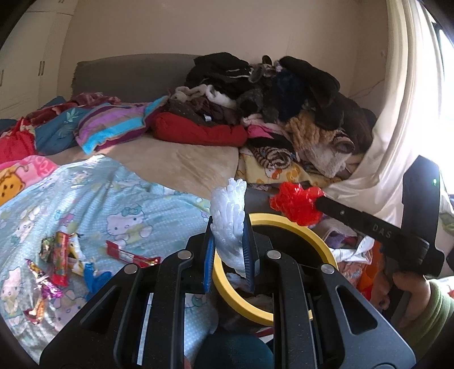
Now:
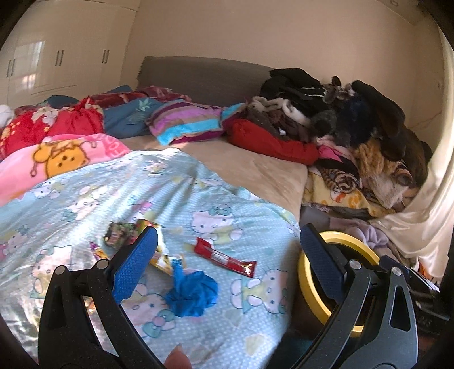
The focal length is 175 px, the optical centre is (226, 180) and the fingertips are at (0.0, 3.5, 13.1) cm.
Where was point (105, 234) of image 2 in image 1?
[40, 250]
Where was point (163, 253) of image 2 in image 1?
[78, 259]
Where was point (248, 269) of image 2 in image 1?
[154, 265]
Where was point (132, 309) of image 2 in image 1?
[66, 312]
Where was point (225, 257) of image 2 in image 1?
[131, 255]
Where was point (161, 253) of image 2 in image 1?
[76, 260]
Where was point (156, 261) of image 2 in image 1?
[71, 267]
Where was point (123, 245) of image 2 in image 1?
[48, 257]
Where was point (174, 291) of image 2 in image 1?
[90, 292]
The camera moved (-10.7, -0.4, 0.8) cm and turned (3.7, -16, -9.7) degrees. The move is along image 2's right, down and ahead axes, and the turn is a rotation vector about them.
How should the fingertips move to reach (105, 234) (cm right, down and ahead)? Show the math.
Match in image 1: (40, 250)
Lens distortion: too large to triangulate
Depth by eye ≈ 24.4 cm
Right of the camera ≈ -21.5 cm
Down from the camera ≈ 9.4 cm
Offset = (right, down, depth) − fingertips = (-21.5, 9.4, 24.4) − (0.0, 3.5, 13.1) = (-21.5, 5.9, 11.3) cm
If I closed now, would that point be between the fingertips? no
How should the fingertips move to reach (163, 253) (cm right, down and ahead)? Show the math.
Match in image 1: (78, 259)
Lens distortion: too large to triangulate
Depth by eye ≈ 23.1 cm
Right of the camera ≈ -9.4 cm
Down from the camera ≈ 10.8 cm
Offset = (right, down, depth) − fingertips = (-9.4, 10.8, 23.1) − (0.0, 3.5, 13.1) = (-9.4, 7.3, 10.0) cm
If I closed now, would that point be between the fingertips? no
